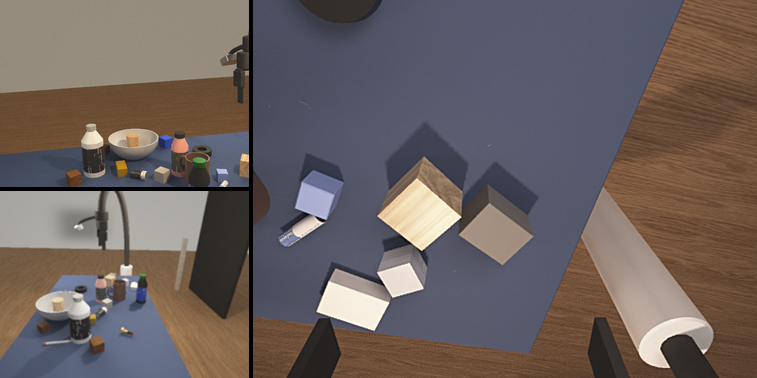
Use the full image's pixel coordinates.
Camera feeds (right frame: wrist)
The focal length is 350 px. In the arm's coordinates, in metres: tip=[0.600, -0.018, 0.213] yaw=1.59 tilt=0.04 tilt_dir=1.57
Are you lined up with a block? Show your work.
Block: pixel (422, 204)
Spot straight below the gripper: (467, 151)
Offset right in the picture ≈ -0.039 m
Offset up in the picture ≈ -0.026 m
Picture right, in the arm's axes = (cos(yaw), sin(yaw)) = (cos(1.59), sin(1.59)) = (-0.019, 1.000)
Picture up, in the arm's axes = (-sin(yaw), cos(yaw)) = (-1.000, -0.019)
Move = offset right × picture right + offset up × picture up = -0.039 × (-0.019, 1.000) + (-0.026) × (-1.000, -0.019) = (0.027, -0.039) m
Goal = tip + move = (0.600, -0.018) + (0.027, -0.039) = (0.627, -0.057) m
Length of the move = √(0.027² + (-0.039)²) = 0.047 m
Lined up (within 0.02 m)? 0.047 ≥ 0.02, so no
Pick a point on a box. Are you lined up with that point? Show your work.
Box: pixel (354, 299)
Spot straight below the gripper: (467, 151)
Offset right in the picture ≈ -0.127 m
Offset up in the picture ≈ -0.154 m
Picture right, in the arm's axes = (cos(yaw), sin(yaw)) = (cos(1.59), sin(1.59)) = (-0.019, 1.000)
Picture up, in the arm's axes = (-sin(yaw), cos(yaw)) = (-1.000, -0.019)
Move = offset right × picture right + offset up × picture up = -0.127 × (-0.019, 1.000) + (-0.154) × (-1.000, -0.019) = (0.156, -0.124) m
Goal = tip + move = (0.600, -0.018) + (0.156, -0.124) = (0.756, -0.142) m
Length of the move = √(0.156² + (-0.124)²) = 0.199 m
Lined up (within 0.02 m)? 0.199 ≥ 0.02, so no
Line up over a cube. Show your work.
Cube: pixel (403, 270)
Spot straight below the gripper: (467, 151)
Offset right in the picture ≈ -0.067 m
Offset up in the picture ≈ -0.107 m
Picture right, in the arm's axes = (cos(yaw), sin(yaw)) = (cos(1.59), sin(1.59)) = (-0.019, 1.000)
Picture up, in the arm's axes = (-sin(yaw), cos(yaw)) = (-1.000, -0.019)
Move = offset right × picture right + offset up × picture up = -0.067 × (-0.019, 1.000) + (-0.107) × (-1.000, -0.019) = (0.108, -0.065) m
Goal = tip + move = (0.600, -0.018) + (0.108, -0.065) = (0.708, -0.083) m
Length of the move = √(0.108² + (-0.065)²) = 0.126 m
Lined up to begin with (within 0.02 m)? 0.126 ≥ 0.02, so no
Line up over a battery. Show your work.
Battery: pixel (300, 229)
Spot straight below the gripper: (467, 151)
Offset right in the picture ≈ -0.165 m
Offset up in the picture ≈ -0.069 m
Picture right, in the arm's axes = (cos(yaw), sin(yaw)) = (cos(1.59), sin(1.59)) = (-0.019, 1.000)
Picture up, in the arm's axes = (-sin(yaw), cos(yaw)) = (-1.000, -0.019)
Move = offset right × picture right + offset up × picture up = -0.165 × (-0.019, 1.000) + (-0.069) × (-1.000, -0.019) = (0.072, -0.164) m
Goal = tip + move = (0.600, -0.018) + (0.072, -0.164) = (0.672, -0.182) m
Length of the move = √(0.072² + (-0.164)²) = 0.179 m
Lined up to begin with (within 0.02 m)? 0.179 ≥ 0.02, so no
